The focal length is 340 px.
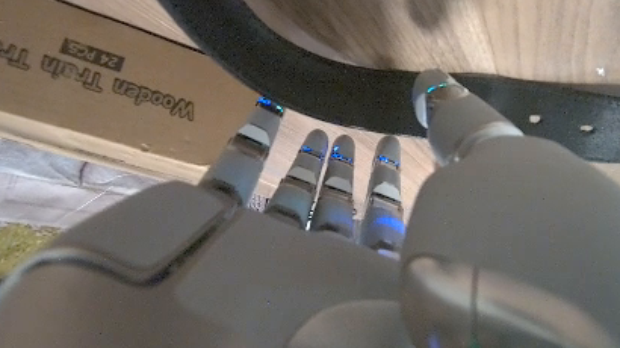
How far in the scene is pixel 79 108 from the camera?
20.3cm

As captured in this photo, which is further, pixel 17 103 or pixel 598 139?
pixel 17 103

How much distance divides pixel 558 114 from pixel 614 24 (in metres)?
0.048

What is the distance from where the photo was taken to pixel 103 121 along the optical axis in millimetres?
205

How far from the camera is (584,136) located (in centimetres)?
15.6

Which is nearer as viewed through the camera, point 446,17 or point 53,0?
point 446,17

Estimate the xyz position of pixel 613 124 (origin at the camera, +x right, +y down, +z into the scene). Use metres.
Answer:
(0.149, -0.022, 0.148)

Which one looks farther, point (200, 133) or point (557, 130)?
point (200, 133)

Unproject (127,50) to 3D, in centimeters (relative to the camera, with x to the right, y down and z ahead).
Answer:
(-10.7, -6.8, 21.1)

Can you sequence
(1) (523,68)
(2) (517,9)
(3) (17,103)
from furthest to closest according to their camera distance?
1. (3) (17,103)
2. (1) (523,68)
3. (2) (517,9)

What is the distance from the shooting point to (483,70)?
162 mm

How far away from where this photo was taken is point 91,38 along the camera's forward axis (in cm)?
20.8

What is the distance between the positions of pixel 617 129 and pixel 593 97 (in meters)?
0.021

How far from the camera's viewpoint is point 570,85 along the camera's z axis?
154 mm

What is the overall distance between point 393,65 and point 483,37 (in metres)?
0.049

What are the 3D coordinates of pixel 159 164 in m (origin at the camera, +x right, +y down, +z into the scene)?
(-0.097, -0.006, 0.234)

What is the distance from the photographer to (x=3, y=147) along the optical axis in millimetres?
520

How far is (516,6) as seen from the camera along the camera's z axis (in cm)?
12.1

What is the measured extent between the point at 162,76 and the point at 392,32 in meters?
0.141

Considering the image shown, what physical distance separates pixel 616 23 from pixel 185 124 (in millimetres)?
218

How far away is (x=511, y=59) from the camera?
15.0 cm

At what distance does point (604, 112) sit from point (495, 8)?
0.079m

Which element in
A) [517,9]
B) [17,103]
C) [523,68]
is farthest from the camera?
[17,103]
